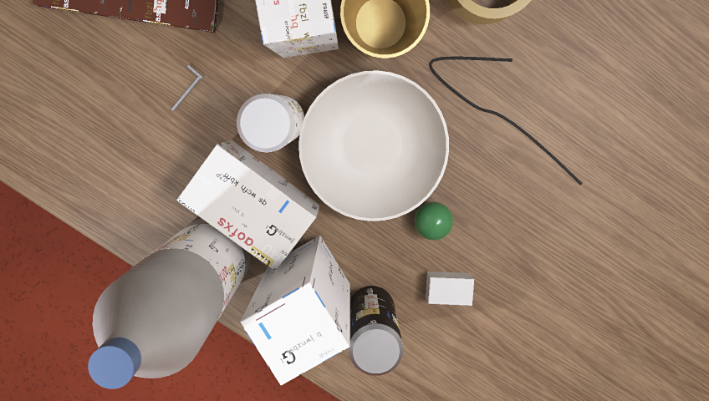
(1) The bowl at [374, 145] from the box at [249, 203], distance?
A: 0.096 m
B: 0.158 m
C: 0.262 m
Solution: B
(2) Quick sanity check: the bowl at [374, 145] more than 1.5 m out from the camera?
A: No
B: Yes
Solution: A
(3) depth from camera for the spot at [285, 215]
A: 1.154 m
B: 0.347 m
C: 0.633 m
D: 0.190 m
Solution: C
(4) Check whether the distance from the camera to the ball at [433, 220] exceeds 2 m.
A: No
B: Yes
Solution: A
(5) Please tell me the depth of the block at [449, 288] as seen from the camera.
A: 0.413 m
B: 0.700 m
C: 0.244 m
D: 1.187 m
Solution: B
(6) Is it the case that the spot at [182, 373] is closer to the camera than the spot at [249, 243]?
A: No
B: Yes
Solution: A
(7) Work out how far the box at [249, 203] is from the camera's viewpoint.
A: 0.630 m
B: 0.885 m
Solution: A
